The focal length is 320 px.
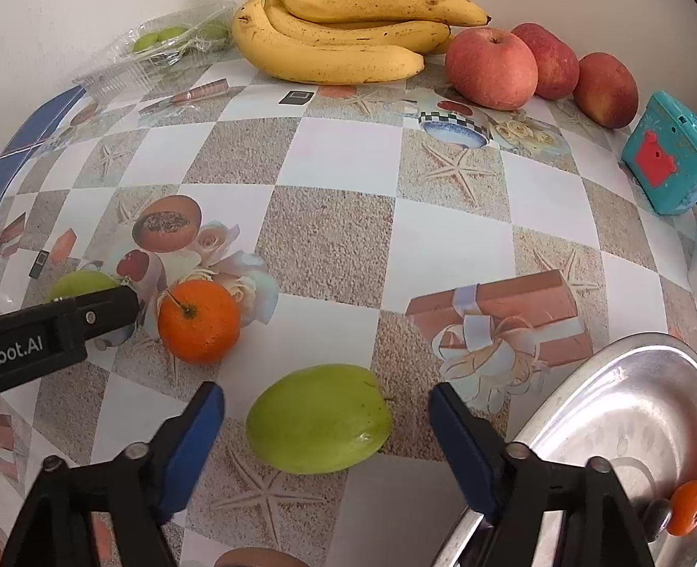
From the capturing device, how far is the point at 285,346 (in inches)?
5.38

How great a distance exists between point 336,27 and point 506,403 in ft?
1.008

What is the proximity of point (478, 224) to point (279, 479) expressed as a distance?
156 mm

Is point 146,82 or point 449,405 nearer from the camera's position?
point 449,405

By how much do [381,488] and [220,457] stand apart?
71 mm

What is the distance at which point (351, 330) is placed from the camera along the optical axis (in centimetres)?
13.9

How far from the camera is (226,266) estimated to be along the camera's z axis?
154 mm

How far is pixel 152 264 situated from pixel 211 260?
0.040 metres

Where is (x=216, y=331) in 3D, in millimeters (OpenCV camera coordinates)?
(-52, 19, 117)

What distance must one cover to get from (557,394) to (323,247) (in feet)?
0.402

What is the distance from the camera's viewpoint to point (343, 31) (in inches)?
8.25

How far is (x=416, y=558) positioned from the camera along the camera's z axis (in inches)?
3.78

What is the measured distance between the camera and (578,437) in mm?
111

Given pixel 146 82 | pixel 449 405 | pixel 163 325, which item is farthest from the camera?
pixel 146 82

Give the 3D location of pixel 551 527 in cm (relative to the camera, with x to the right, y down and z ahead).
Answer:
(10.1, 11.3, 9.5)

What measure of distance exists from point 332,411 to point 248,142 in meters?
0.174

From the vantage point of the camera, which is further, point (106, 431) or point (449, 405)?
point (106, 431)

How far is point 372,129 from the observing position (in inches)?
7.41

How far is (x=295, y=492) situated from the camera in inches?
4.36

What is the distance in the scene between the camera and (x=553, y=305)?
140 millimetres

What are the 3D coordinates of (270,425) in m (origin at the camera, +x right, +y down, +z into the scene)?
(-0.025, 0.046, 0.094)

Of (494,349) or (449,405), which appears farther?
(494,349)

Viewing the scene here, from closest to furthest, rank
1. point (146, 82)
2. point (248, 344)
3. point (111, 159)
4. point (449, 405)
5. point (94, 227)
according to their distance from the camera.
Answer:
point (449, 405)
point (248, 344)
point (94, 227)
point (111, 159)
point (146, 82)
